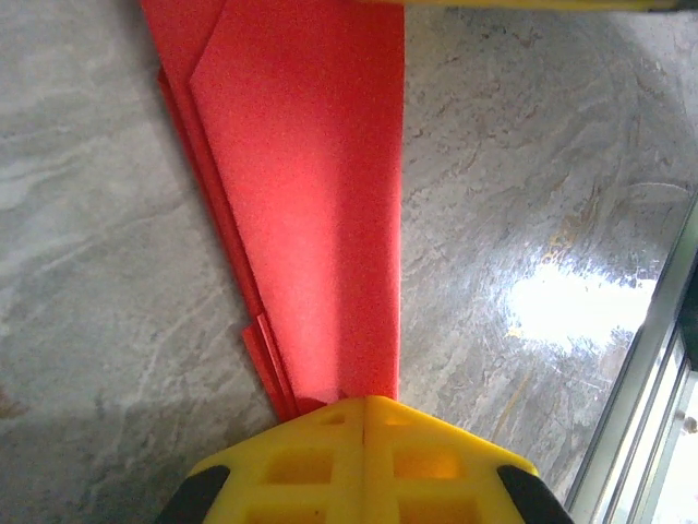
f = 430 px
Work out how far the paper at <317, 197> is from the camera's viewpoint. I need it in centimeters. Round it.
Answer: About 8cm.
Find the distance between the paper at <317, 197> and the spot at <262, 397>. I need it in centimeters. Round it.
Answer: About 4cm.
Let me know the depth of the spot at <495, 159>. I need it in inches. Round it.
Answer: About 5in.
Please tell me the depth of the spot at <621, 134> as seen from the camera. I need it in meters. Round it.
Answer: About 0.18m.
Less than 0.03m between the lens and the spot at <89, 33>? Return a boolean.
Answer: False
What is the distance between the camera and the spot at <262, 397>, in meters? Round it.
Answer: About 0.08m.
